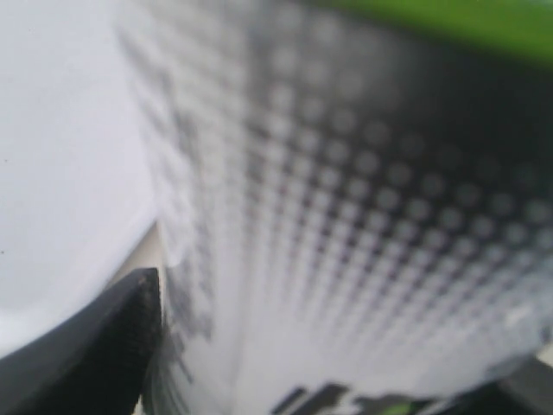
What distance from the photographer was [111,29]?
210 mm

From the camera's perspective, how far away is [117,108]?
0.192m

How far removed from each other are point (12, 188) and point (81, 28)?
0.087m

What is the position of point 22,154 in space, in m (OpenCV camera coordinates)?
(-0.105, -0.014, 0.179)

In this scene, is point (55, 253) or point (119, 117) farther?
point (119, 117)

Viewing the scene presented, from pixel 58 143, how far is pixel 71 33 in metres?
0.062

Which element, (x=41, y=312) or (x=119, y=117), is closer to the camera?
(x=41, y=312)

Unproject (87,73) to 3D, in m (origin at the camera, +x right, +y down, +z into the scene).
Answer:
(-0.086, -0.053, 0.198)

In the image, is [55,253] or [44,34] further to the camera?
[44,34]

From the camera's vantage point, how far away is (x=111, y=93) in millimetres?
195

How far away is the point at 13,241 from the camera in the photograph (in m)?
0.163

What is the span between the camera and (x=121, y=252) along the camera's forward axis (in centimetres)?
16.4

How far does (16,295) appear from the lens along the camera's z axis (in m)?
0.153

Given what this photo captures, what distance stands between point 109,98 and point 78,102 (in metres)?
0.013

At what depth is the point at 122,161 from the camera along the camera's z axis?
0.592 ft

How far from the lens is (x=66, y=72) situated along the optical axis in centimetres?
19.8

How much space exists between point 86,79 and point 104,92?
0.038 feet

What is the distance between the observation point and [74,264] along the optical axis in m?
0.160

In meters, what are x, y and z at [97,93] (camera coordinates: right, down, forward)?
(-0.080, -0.043, 0.194)

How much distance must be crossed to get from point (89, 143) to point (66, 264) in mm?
53

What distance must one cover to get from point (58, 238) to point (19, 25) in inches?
4.51
